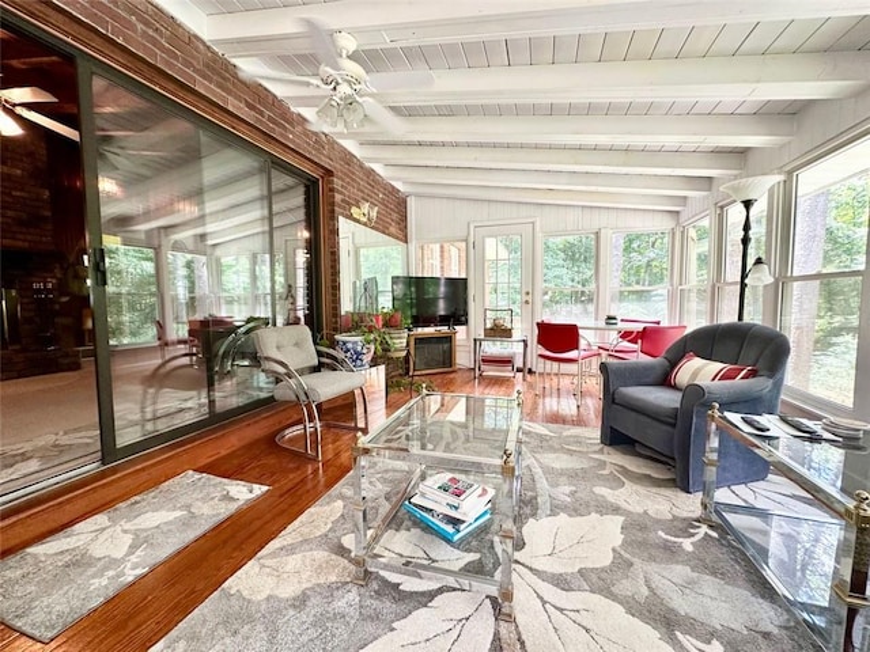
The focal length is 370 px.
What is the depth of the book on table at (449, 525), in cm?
149.7
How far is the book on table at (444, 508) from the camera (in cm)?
153.9
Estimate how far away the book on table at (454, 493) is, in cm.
158.6
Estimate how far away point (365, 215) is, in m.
4.299
